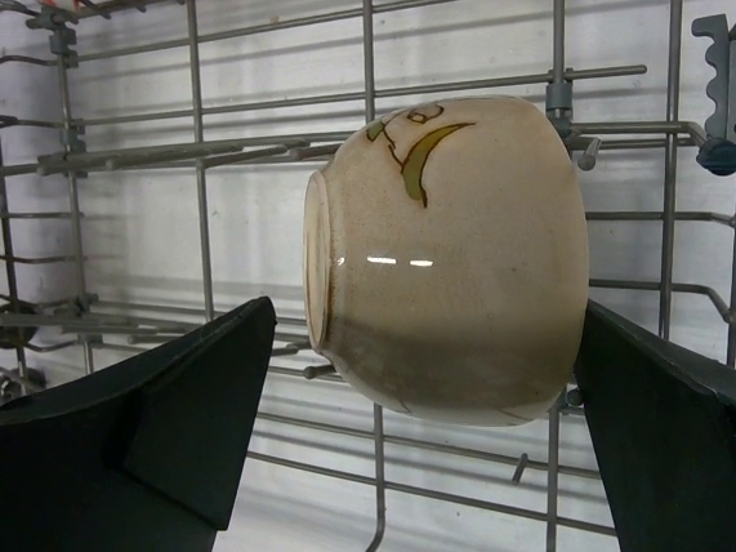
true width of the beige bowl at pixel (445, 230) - 7 centimetres
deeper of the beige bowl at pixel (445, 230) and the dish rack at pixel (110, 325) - the dish rack
